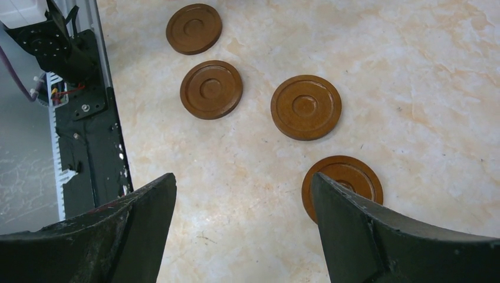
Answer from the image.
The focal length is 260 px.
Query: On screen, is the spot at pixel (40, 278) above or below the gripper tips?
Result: The spot at pixel (40, 278) appears below the gripper tips in the camera image.
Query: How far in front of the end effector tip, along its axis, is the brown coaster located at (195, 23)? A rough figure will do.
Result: To be level with the brown coaster located at (195, 23), the gripper must still advance 16 in.
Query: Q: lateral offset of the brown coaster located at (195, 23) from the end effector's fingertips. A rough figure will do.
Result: The side offset from the fingertips to the brown coaster located at (195, 23) works out to 4 in to the left.
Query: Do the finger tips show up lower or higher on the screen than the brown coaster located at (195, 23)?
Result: The finger tips are lower in the photo.
